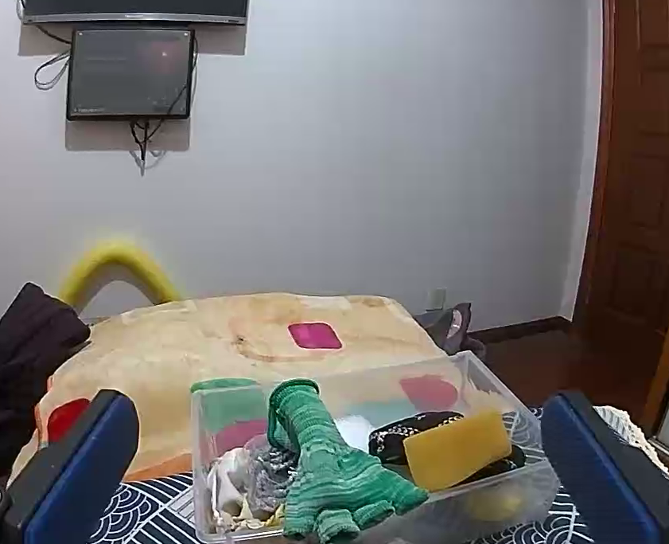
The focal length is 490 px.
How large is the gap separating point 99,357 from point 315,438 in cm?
55.1

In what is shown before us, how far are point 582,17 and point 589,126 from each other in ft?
1.846

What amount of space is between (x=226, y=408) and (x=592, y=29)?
2.483m

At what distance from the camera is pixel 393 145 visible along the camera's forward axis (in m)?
1.773

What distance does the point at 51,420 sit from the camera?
582mm

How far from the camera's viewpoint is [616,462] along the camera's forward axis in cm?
8.1

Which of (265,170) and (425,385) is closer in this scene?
(425,385)

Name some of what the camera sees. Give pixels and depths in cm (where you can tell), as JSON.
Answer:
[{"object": "yellow sponge", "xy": [455, 445], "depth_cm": 29.2}, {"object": "clear plastic bin", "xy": [530, 489]}, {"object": "beige blanket", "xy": [261, 330], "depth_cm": 89.2}, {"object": "green knit glove", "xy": [332, 473], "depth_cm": 26.2}]

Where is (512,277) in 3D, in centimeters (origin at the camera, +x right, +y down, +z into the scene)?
(84.3, 3.0, 221.4)

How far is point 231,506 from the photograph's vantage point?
28.8 centimetres

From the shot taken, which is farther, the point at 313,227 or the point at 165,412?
the point at 313,227

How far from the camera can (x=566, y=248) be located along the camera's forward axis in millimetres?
2320

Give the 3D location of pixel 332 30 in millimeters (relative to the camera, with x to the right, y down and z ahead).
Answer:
(-10, -836, 1557)

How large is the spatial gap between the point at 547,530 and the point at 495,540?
4.4 cm

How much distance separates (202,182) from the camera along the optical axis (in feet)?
5.074

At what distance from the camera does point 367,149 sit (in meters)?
1.738

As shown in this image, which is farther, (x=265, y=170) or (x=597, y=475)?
(x=265, y=170)

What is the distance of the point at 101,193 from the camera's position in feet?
4.670
